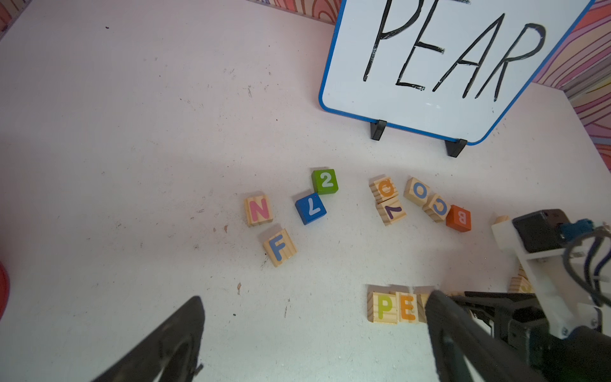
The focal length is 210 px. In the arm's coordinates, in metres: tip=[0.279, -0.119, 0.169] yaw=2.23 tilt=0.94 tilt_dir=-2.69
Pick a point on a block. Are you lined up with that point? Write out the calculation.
Block: pixel (310, 208)
Where the gripper would land if lowered straight down: (267, 300)
Error right in the picture ≈ 0.044 m
Error up in the picture ≈ 0.096 m
Picture right, in the arm's axes = (cos(yaw), sin(yaw)) = (cos(2.23), sin(2.23)) = (-0.612, 0.790)
Picture up, in the arm's axes = (-sin(yaw), cos(yaw)) = (-0.790, -0.612)
Move = error right × picture right + error up × picture up = 0.044 × (-0.612, 0.790) + 0.096 × (-0.790, -0.612) = (-0.103, -0.024) m
New position = tip + move = (0.279, -0.119) + (-0.103, -0.024) = (0.176, -0.143) m
Distance to move = √((-0.103)² + (-0.024)²) = 0.106 m
Lined up (within 0.02 m)? 0.106 ≥ 0.02, so no
